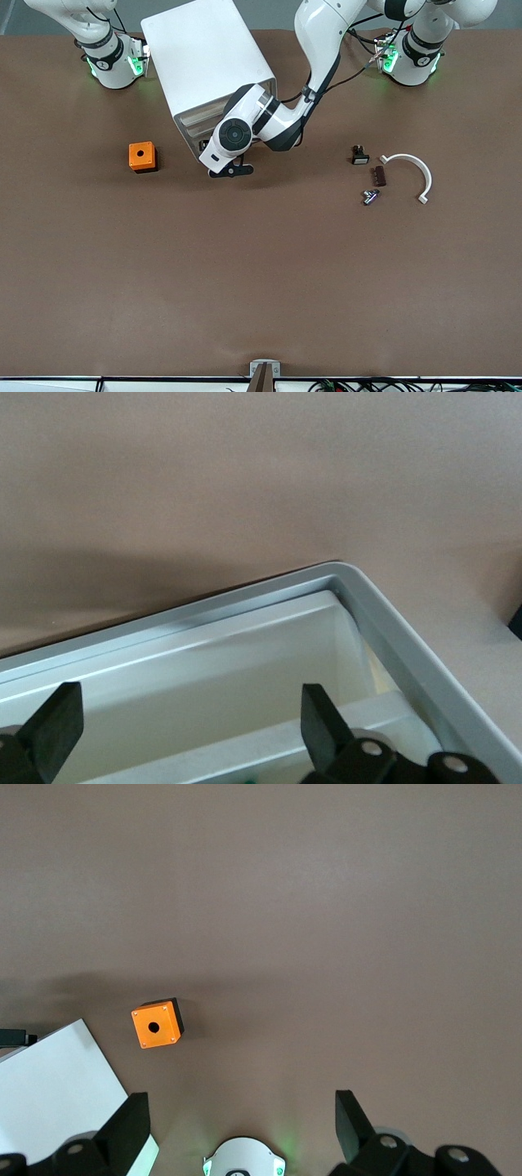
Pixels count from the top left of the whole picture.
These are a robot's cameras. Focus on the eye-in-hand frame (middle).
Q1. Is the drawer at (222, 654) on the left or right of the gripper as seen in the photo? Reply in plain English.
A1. To bring the tool in line with the drawer at (222, 654), nudge it right.

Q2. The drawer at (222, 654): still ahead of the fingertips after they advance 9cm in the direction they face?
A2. No

